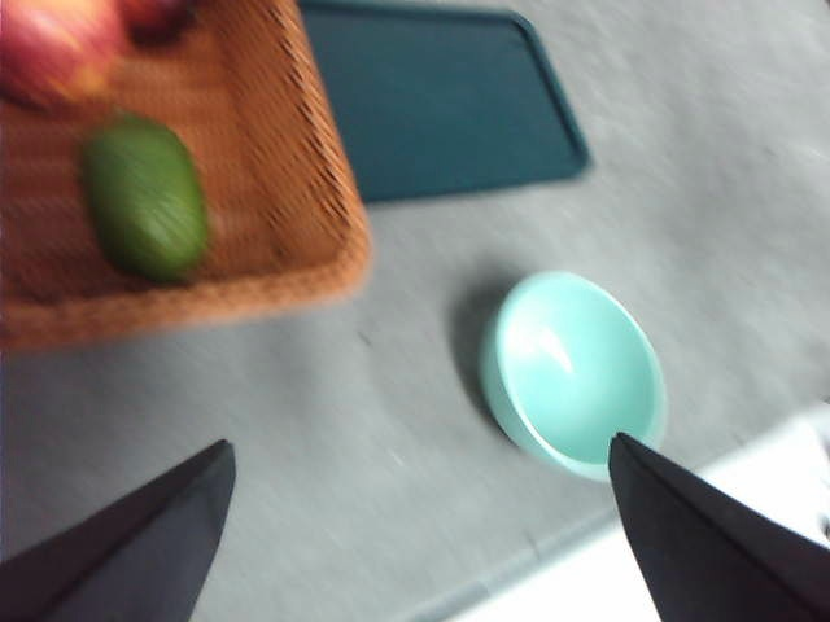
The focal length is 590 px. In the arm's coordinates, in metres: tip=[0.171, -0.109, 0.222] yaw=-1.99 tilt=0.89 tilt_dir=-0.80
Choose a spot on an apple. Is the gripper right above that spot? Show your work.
Apple: pixel (52, 53)
Spot straight below the gripper: (255, 540)
Offset right in the picture ≈ -0.127 m
Offset up in the picture ≈ 0.195 m
Picture right, in the arm's axes = (cos(yaw), sin(yaw)) = (cos(-1.99), sin(-1.99)) = (-0.407, -0.913)
Picture up, in the arm's axes = (-sin(yaw), cos(yaw)) = (0.913, -0.407)
Move = offset right × picture right + offset up × picture up = -0.127 × (-0.407, -0.913) + 0.195 × (0.913, -0.407) = (0.230, 0.037) m
Target = tip + move = (0.171, -0.109) + (0.230, 0.037) = (0.401, -0.072) m
Length of the move = √(0.230² + 0.037²) = 0.233 m
Lined up (within 0.02 m)? 0.233 ≥ 0.02, so no
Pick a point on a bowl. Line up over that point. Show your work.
Bowl: pixel (577, 369)
Spot straight below the gripper: (255, 540)
Offset right in the picture ≈ 0.208 m
Offset up in the picture ≈ 0.117 m
Picture right, in the arm's axes = (cos(yaw), sin(yaw)) = (cos(-1.99), sin(-1.99)) = (-0.407, -0.913)
Picture up, in the arm's axes = (-sin(yaw), cos(yaw)) = (0.913, -0.407)
Move = offset right × picture right + offset up × picture up = 0.208 × (-0.407, -0.913) + 0.117 × (0.913, -0.407) = (0.022, -0.238) m
Target = tip + move = (0.171, -0.109) + (0.022, -0.238) = (0.193, -0.347) m
Length of the move = √(0.022² + (-0.238)²) = 0.239 m
Lined up to begin with (within 0.02 m)? 0.239 ≥ 0.02, so no
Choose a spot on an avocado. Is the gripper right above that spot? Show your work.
Avocado: pixel (147, 197)
Spot straight below the gripper: (255, 540)
Offset right in the picture ≈ -0.076 m
Offset up in the picture ≈ 0.136 m
Picture right, in the arm's axes = (cos(yaw), sin(yaw)) = (cos(-1.99), sin(-1.99)) = (-0.407, -0.913)
Picture up, in the arm's axes = (-sin(yaw), cos(yaw)) = (0.913, -0.407)
Move = offset right × picture right + offset up × picture up = -0.076 × (-0.407, -0.913) + 0.136 × (0.913, -0.407) = (0.155, 0.014) m
Target = tip + move = (0.171, -0.109) + (0.155, 0.014) = (0.326, -0.095) m
Length of the move = √(0.155² + 0.014²) = 0.156 m
Lined up (within 0.02 m)? 0.156 ≥ 0.02, so no
